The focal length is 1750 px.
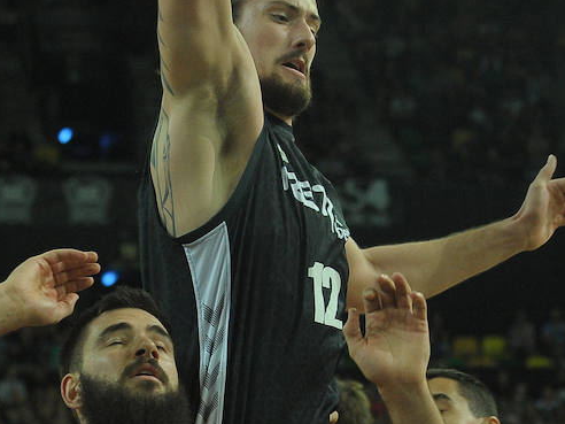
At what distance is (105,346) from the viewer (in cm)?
408

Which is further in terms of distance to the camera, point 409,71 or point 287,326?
point 409,71

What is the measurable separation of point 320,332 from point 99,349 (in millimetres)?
552

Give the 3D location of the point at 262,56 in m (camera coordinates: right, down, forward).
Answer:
(-0.05, -0.38, 4.35)

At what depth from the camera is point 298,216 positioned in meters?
4.26

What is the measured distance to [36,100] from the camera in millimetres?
26088

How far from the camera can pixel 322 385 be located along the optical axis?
4.29 metres

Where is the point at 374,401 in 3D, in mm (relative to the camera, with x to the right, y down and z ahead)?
(1116, 2291, 21147)

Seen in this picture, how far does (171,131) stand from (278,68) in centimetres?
41

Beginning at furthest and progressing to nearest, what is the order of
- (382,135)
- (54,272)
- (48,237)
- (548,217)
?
(382,135) → (48,237) → (548,217) → (54,272)

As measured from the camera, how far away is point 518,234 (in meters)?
5.16

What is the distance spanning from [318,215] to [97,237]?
18.0 meters

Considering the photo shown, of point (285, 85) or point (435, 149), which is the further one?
point (435, 149)

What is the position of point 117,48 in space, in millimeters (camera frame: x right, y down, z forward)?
(-2493, -2466, 26439)

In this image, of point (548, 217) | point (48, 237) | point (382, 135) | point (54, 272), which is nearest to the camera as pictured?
point (54, 272)

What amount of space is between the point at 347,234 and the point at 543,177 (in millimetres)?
858

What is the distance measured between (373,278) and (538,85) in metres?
23.5

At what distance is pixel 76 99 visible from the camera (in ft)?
84.2

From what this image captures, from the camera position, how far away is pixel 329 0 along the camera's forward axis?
2850cm

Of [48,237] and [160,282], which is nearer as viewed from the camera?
[160,282]

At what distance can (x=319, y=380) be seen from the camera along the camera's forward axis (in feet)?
14.0

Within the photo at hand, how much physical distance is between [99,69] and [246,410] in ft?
72.7

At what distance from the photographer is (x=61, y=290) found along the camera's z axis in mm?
3792
